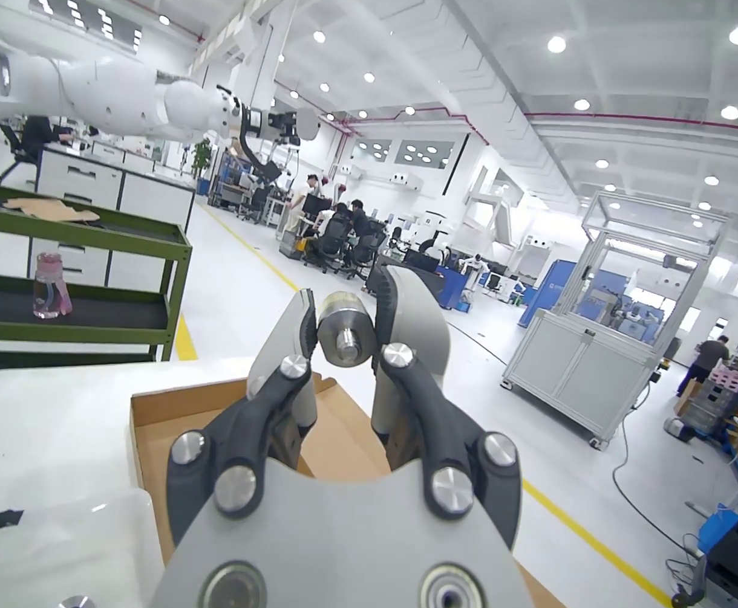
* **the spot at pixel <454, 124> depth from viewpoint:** 4.90 m
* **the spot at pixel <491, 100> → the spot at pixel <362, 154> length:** 2.94 m
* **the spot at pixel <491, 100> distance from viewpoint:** 3.37 m
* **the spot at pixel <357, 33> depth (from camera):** 3.49 m
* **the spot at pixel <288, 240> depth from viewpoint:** 4.04 m
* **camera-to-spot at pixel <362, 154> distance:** 5.72 m
